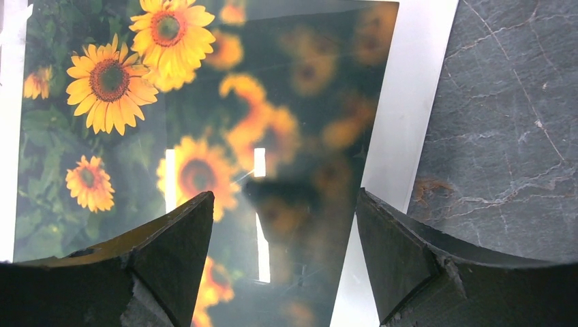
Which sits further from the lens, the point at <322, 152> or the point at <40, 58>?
the point at <40, 58>
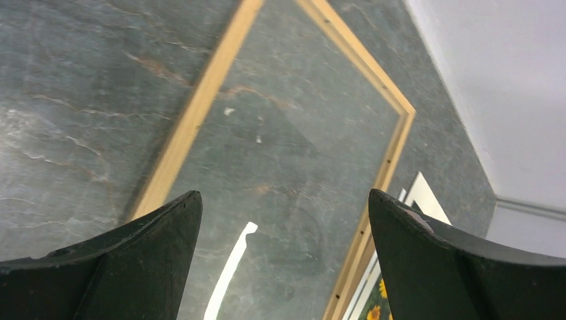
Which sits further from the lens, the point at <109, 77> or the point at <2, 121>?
the point at <109, 77>
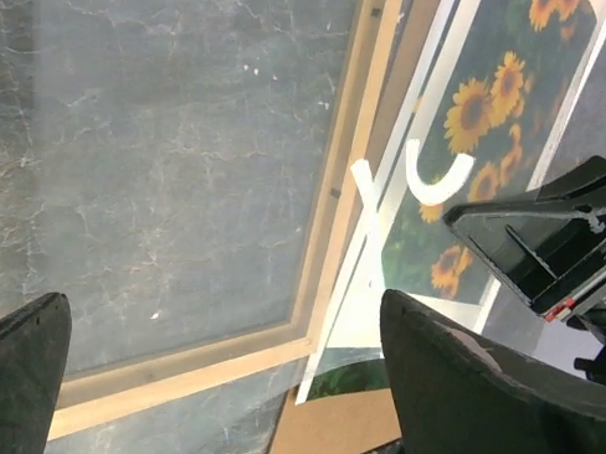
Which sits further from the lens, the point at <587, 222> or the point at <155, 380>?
the point at <587, 222>
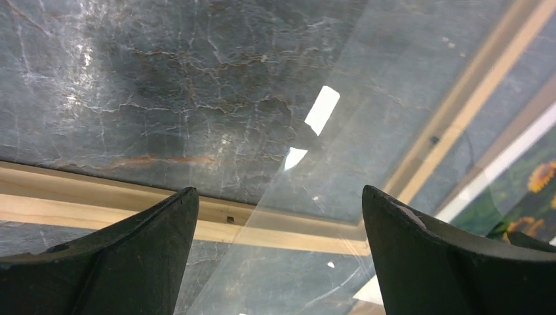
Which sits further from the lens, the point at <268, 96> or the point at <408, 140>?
the point at <408, 140>
